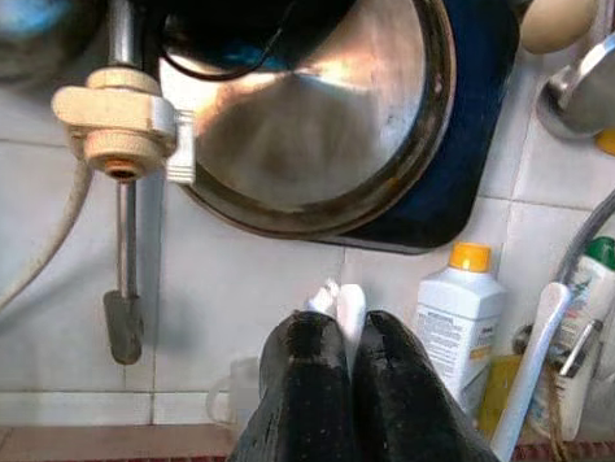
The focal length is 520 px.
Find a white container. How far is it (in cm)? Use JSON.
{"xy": [459, 299], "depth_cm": 50.9}
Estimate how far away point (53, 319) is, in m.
0.496
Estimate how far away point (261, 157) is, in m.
0.439
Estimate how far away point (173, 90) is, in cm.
41.5
